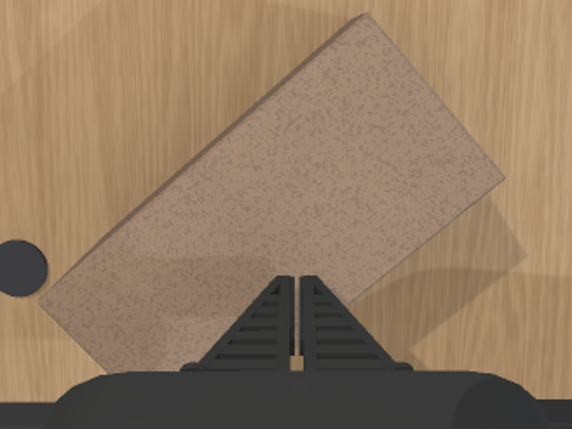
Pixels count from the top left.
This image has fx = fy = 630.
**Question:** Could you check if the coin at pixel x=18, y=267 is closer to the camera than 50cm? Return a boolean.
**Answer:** true

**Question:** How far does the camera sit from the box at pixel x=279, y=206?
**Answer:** 16.1cm.

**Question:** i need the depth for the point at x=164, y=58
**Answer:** 20.7cm from the camera.

